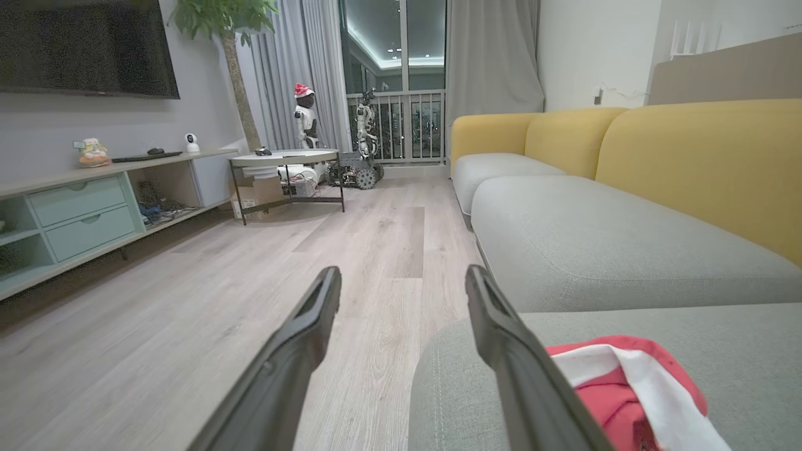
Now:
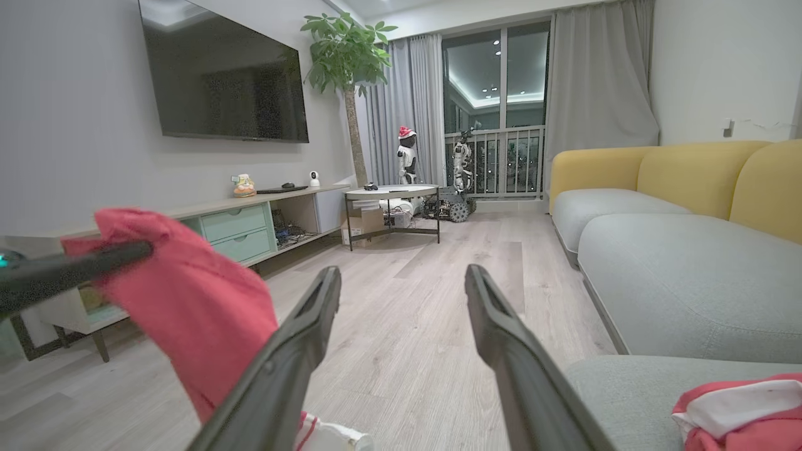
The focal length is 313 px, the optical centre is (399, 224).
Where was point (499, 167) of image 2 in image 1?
[403, 131]
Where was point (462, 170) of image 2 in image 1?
[366, 134]
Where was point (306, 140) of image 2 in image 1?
[175, 96]
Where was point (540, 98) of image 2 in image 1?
[442, 61]
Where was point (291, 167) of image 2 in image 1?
[158, 129]
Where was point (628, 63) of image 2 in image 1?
[518, 31]
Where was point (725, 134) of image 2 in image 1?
[596, 101]
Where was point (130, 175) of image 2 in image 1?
out of view
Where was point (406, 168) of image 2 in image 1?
[306, 131]
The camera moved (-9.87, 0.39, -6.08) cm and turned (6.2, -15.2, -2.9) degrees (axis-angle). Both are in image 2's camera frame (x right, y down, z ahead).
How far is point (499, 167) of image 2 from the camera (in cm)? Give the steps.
Match in image 1: (403, 131)
Lens distortion: small
With the camera's turn undone = (403, 131) rotated by (-6.2, 15.2, 2.9) degrees = (491, 166)
Disparity in x = 491 - 499 = -8 px, too small to triangulate
Depth by eye ≈ 386.9 cm
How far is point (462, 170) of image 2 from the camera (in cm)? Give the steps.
Match in image 1: (366, 134)
Lens distortion: small
With the camera's turn undone = (366, 134) rotated by (-6.2, 15.2, 2.9) degrees = (453, 170)
Disparity in x = 453 - 462 = -9 px, too small to triangulate
Depth by eye ≈ 335.5 cm
